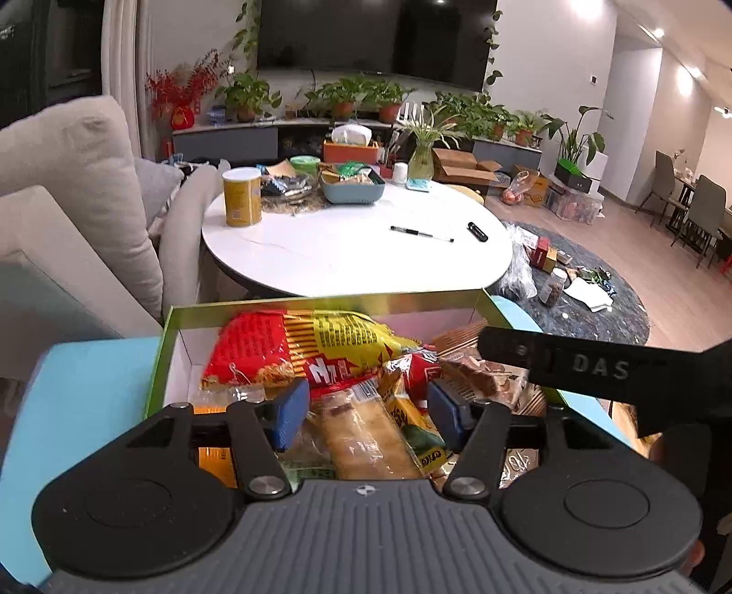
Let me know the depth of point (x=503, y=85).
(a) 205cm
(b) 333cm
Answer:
a
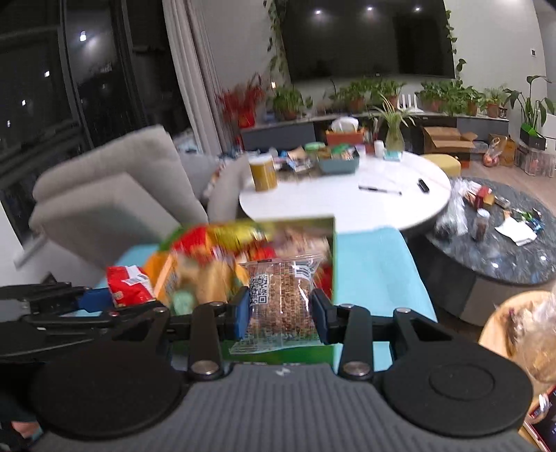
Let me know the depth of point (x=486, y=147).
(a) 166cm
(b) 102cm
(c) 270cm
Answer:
a
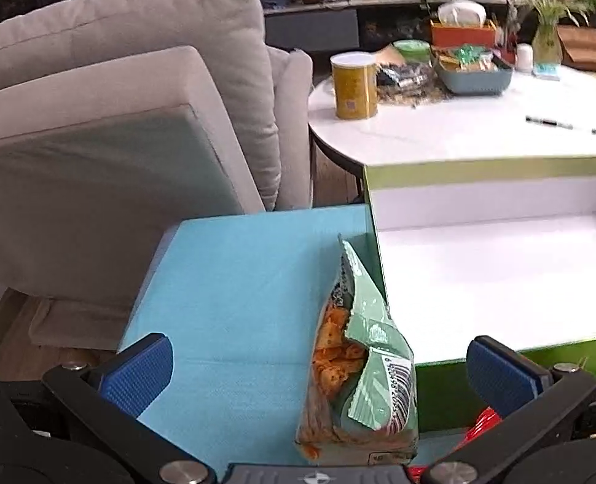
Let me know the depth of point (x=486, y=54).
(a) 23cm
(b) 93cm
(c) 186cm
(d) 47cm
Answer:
b
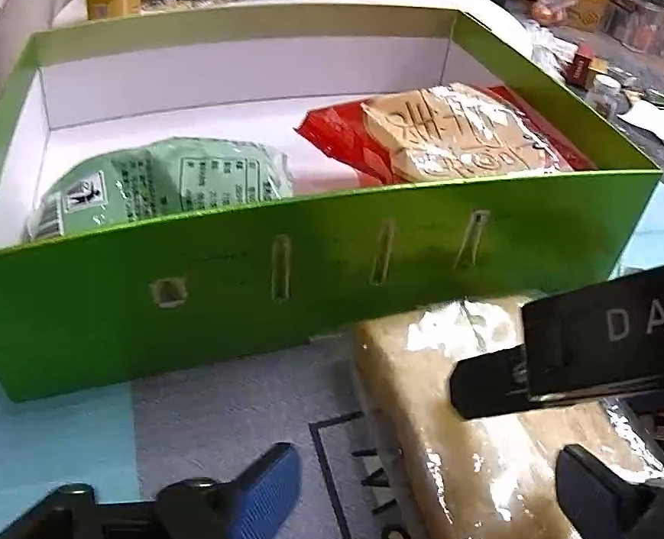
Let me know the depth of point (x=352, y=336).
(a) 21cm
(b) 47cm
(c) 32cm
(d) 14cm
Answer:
a
